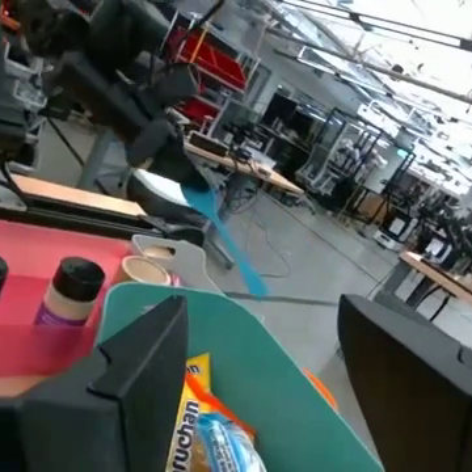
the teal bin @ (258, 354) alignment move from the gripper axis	right by 2.9 cm, down by 22.0 cm
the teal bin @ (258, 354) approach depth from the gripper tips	28.5 cm
